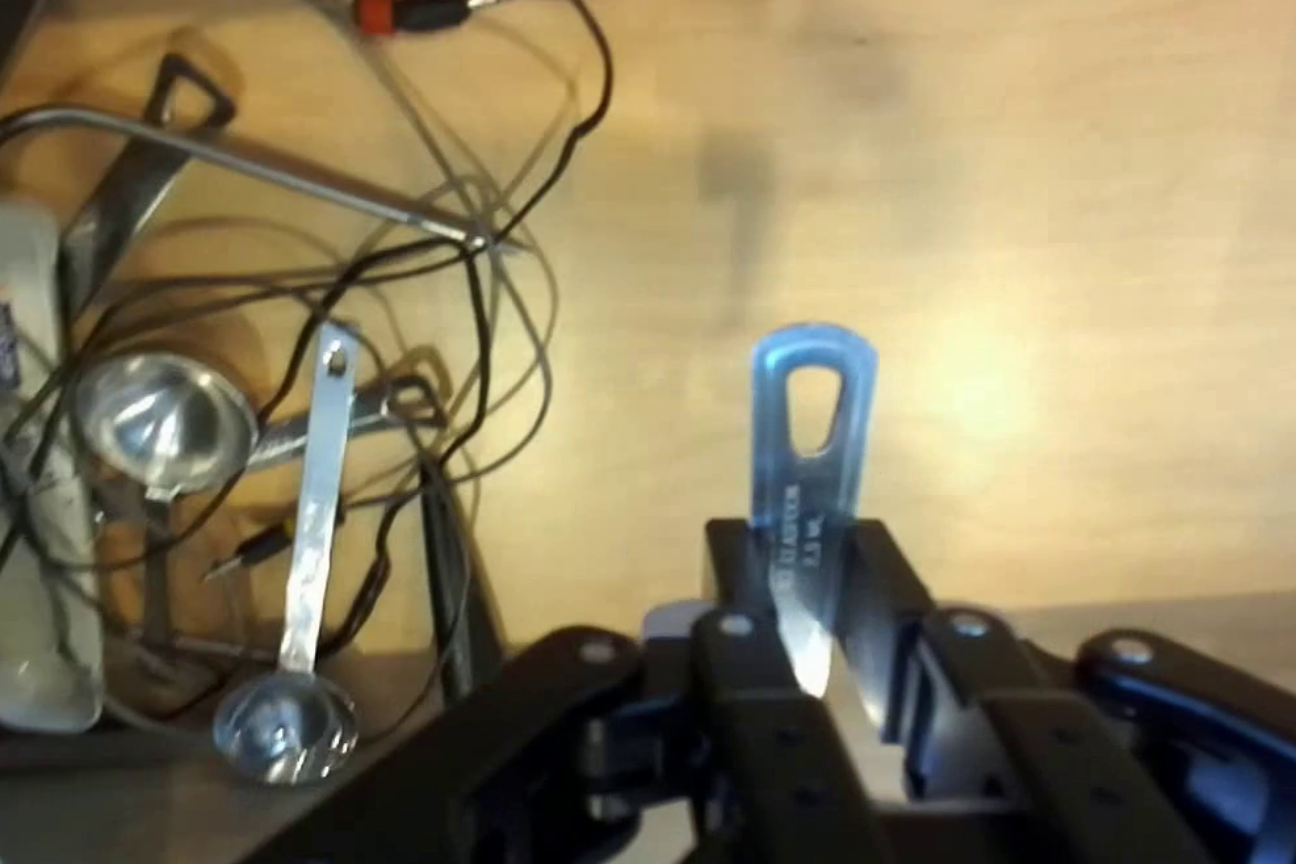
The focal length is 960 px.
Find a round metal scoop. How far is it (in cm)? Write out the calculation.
Pixel: (166, 412)
Opposite edges: (123, 474), (204, 365)
Apparent size = √((204 - 123)² + (474 - 365)²) = 136 px
Actual size ≈ 3.5 cm
Depth = focal length × actual size / apparent size = 960 × 3.5 / 136 = 24.7 cm
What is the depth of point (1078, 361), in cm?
25.7
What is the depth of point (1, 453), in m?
0.241
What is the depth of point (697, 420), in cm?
26.3
